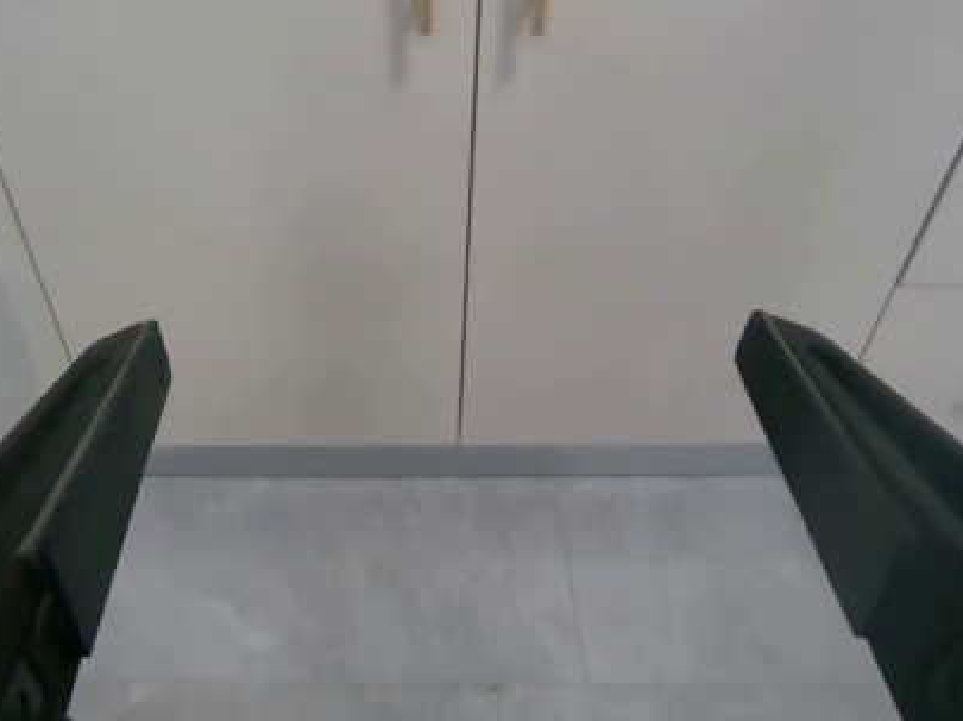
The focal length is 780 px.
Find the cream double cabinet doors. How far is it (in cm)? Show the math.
Pixel: (353, 179)
Edges: (13, 192), (935, 192)
Apparent size = 935 - 13 = 922 px
Actual size ≈ 80.7 cm
Depth = focal length · actual size / apparent size = 780 · 80.7 / 922 = 68.3 cm
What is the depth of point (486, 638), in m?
0.842
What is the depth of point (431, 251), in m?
0.721
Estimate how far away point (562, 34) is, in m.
0.585
